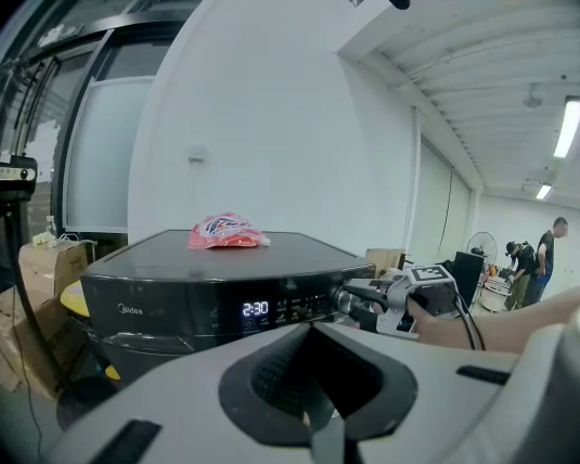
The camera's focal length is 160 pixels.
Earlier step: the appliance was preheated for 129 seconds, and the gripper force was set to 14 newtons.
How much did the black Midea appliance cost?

I can't tell its price from the photo.

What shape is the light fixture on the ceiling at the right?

Long and straight, like a bar

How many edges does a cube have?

12 edges

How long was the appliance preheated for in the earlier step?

129 seconds

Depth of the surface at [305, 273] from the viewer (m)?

0.269 m from the camera.

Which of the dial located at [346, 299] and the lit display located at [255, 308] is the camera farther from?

The dial sits farther back.

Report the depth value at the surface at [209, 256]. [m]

About 0.320 m from the camera.

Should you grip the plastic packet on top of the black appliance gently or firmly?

Gently

